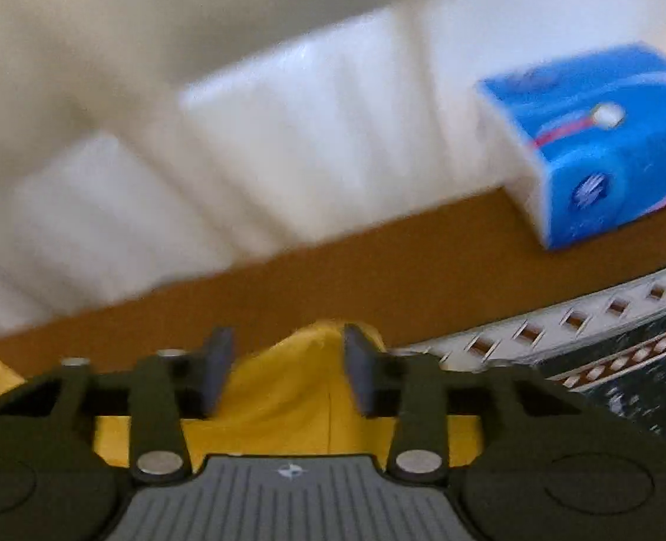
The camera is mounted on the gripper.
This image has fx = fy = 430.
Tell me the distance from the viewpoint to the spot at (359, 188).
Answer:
27.6cm from the camera.
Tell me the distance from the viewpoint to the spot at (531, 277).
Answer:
19.5cm from the camera.
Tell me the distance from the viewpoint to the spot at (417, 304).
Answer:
21.0cm from the camera.
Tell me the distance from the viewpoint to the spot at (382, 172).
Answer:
27.0cm from the camera.
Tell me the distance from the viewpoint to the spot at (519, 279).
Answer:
19.7cm from the camera.
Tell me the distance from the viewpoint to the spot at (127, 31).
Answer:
19.9cm from the camera.
